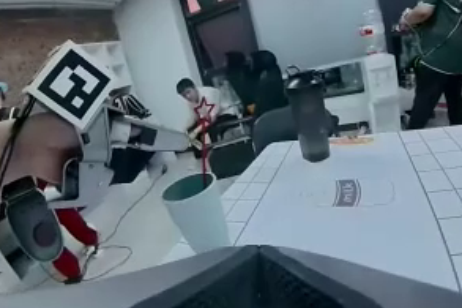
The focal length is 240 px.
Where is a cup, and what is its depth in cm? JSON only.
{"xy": [199, 210], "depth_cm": 29.3}
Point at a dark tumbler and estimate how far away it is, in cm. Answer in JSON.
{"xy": [311, 116], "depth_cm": 52.7}
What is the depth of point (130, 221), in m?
2.031
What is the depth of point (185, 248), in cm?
36.7
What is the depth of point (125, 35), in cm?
313.5
